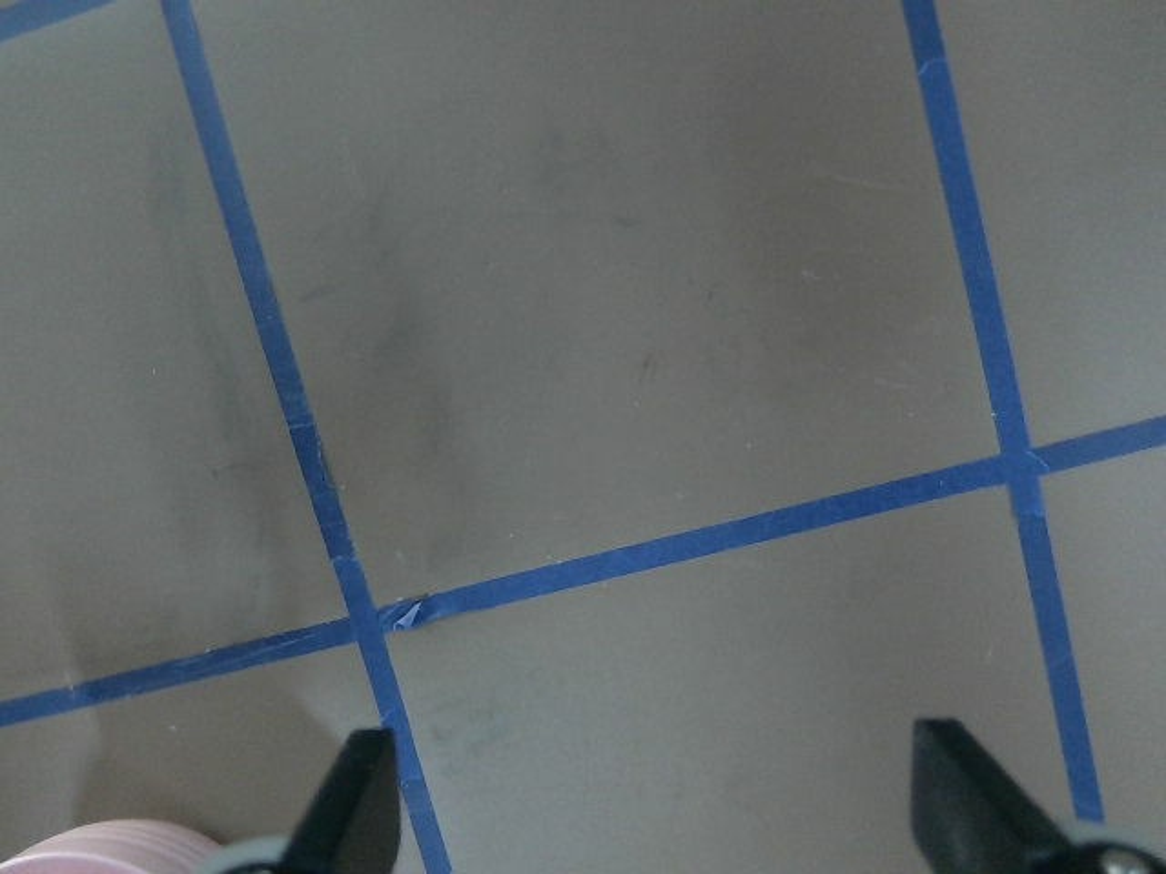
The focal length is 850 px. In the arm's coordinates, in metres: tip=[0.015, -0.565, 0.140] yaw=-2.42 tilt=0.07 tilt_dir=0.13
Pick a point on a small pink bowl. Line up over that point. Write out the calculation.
Small pink bowl: at (119, 845)
Spot straight below the gripper: (648, 578)
Offset right in the picture ≈ -0.177 m
Offset up in the picture ≈ -0.080 m
Picture right, in the arm's axes = (cos(yaw), sin(yaw)) = (cos(-2.42), sin(-2.42)) = (-0.751, -0.661)
Picture up, in the arm's axes = (-sin(yaw), cos(yaw)) = (0.661, -0.751)
Move = offset right * picture right + offset up * picture up = -0.177 * (-0.751, -0.661) + (-0.080) * (0.661, -0.751) = (0.080, 0.177) m
New position = tip + move = (0.015, -0.565) + (0.080, 0.177) = (0.095, -0.388) m
Distance to move = sqrt(0.080^2 + 0.177^2) = 0.194 m
Lined up to begin with (within 0.02 m)? 0.194 >= 0.02, so no
